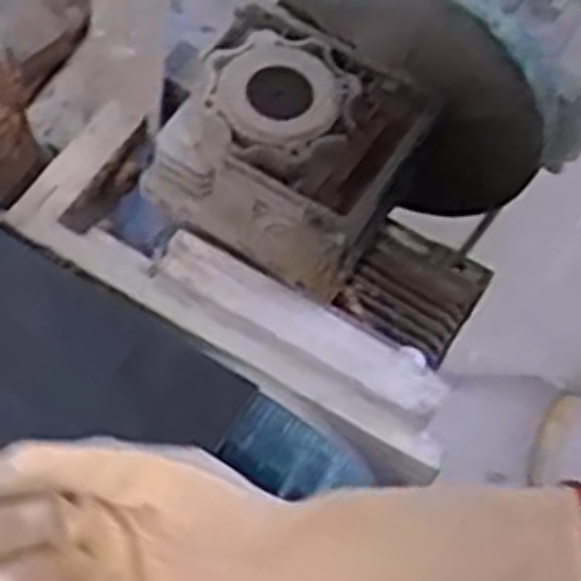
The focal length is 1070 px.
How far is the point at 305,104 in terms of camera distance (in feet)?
2.109

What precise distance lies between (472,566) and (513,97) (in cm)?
32.2

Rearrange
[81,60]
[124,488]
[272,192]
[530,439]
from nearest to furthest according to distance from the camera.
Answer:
[124,488]
[272,192]
[81,60]
[530,439]

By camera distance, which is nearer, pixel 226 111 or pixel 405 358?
pixel 226 111

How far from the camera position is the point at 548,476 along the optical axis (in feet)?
5.111

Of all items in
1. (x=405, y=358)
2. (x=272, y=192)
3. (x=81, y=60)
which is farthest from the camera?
(x=81, y=60)

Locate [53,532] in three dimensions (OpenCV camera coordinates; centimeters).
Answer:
(-10.3, 10.6, 45.6)

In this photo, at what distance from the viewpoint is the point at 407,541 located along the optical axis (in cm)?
43.8

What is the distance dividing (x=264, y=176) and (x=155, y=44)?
1.181 ft

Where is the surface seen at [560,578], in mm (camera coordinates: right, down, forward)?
(104, 112, 426)

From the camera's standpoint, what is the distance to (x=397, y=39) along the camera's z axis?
0.658m

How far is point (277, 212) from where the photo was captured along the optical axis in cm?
63.9

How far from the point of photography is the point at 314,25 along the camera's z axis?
684 mm

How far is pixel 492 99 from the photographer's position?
2.176ft

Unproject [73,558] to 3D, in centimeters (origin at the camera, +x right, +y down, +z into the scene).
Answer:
(-9.6, 11.8, 46.2)

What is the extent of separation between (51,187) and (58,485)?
13.07 inches

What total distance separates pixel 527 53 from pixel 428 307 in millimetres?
195

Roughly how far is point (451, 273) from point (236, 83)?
229 mm

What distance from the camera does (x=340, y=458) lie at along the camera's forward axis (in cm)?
64.0

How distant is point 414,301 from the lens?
0.779 m

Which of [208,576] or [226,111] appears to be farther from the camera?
[226,111]

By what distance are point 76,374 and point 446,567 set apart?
262 mm

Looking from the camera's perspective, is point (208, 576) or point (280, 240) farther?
point (280, 240)
